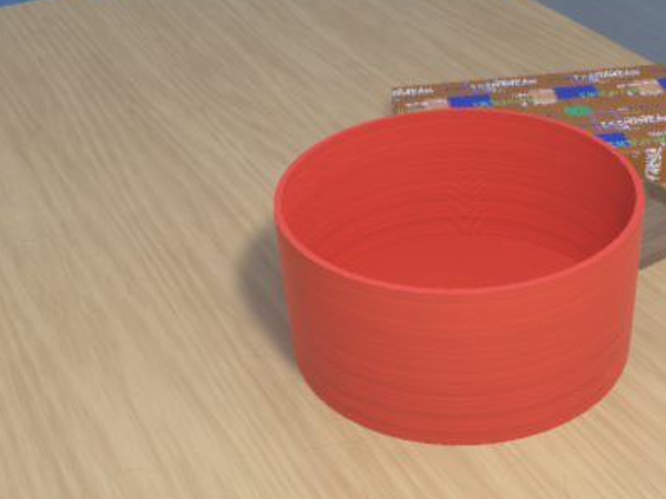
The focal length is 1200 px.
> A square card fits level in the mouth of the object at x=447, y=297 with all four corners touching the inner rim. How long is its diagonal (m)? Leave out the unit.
0.212
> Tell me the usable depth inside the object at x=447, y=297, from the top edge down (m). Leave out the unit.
0.097
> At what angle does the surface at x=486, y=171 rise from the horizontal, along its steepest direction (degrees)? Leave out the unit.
88
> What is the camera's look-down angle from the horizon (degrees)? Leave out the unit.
32
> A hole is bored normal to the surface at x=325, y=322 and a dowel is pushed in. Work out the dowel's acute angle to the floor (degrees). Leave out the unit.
2
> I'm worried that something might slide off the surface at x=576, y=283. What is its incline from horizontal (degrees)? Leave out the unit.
89
